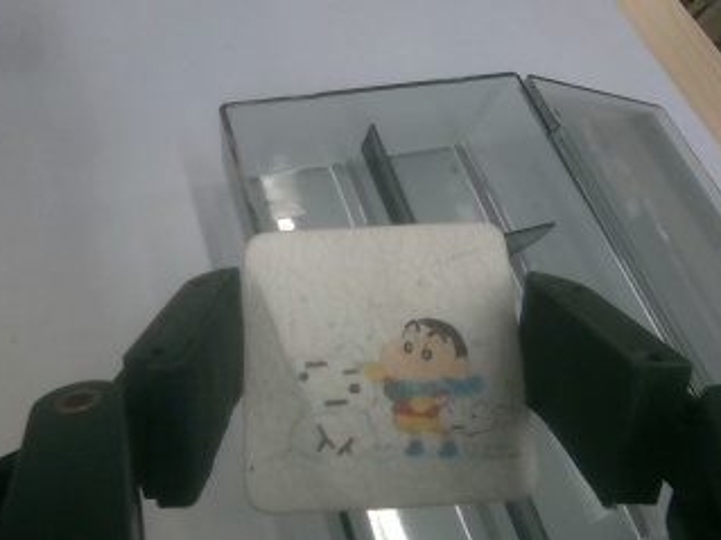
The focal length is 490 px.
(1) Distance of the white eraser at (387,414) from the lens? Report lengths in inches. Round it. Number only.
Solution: 3
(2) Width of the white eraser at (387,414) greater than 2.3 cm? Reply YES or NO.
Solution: YES
